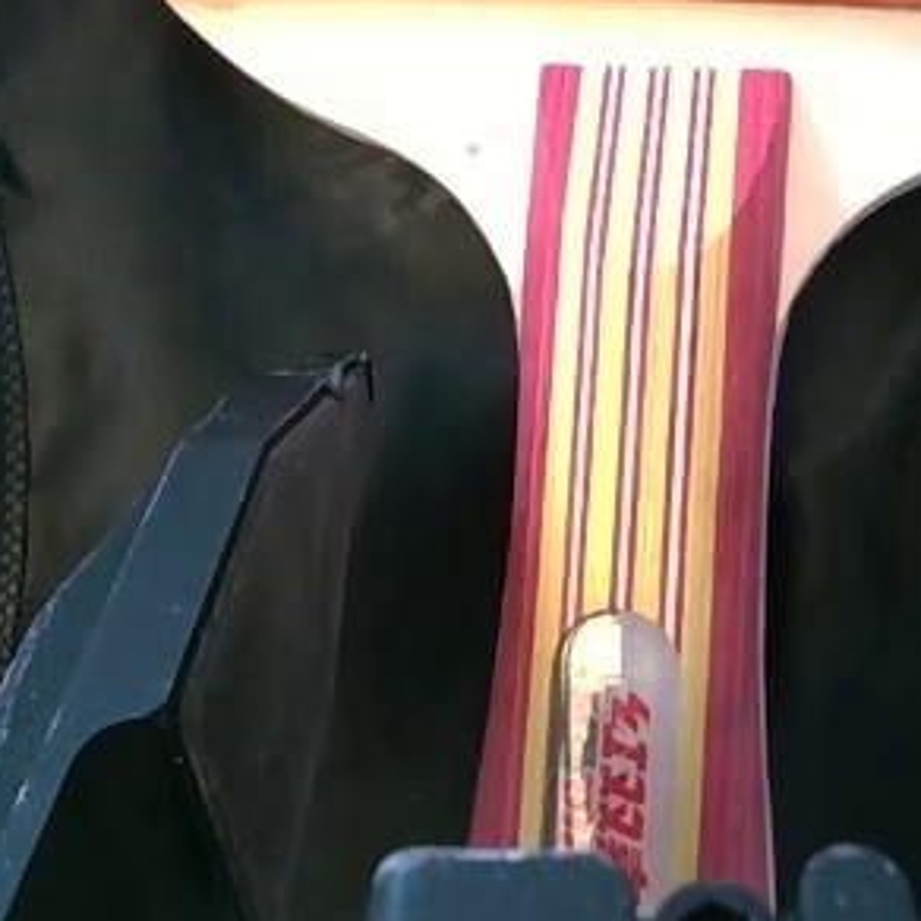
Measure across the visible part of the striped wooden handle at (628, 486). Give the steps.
Real span ≈ 2.3 cm
Edge pixels: (517, 484), (763, 490)
Span in the image = √((763 − 517)² + (490 − 484)²) = 246 px
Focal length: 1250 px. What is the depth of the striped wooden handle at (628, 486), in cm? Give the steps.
Distance = focal length × real span / span in the image = 1250 × 2.3 / 246 = 11.7 cm
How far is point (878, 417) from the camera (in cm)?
12.6
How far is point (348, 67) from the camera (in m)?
0.125
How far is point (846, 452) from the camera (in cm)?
12.6
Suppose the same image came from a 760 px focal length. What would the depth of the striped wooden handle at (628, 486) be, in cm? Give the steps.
Distance = focal length × real span / span in the image = 760 × 2.3 / 246 = 7.1 cm
